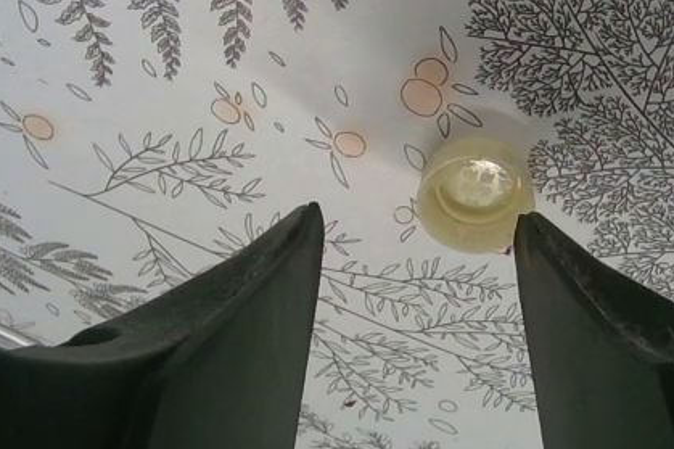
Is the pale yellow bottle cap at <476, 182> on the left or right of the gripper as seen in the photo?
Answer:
right
